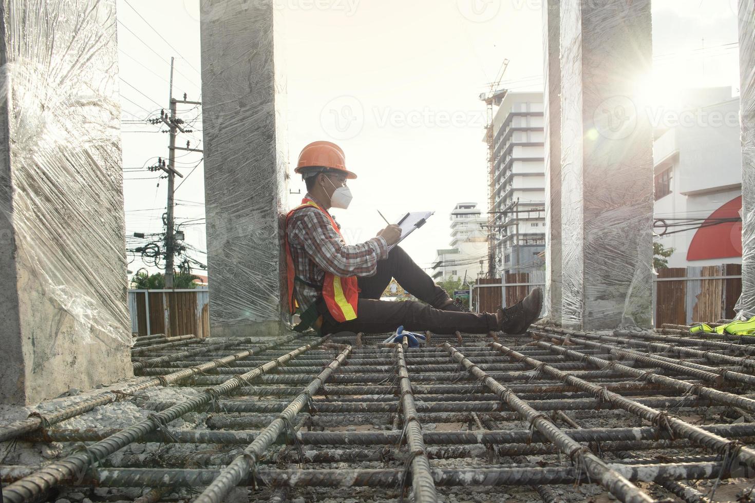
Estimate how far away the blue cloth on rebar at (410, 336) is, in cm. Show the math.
Edge pixels: (384, 342), (425, 338)
Physical size: about 30.2 cm
Size in pixels = sqrt((425 - 384)^2 + (342 - 338)^2) = 41 px
Focal length: about 430 px
Distance from the camera = focal length * physical size / size in pixels = 430 * 30.2 / 41 = 316.7 cm
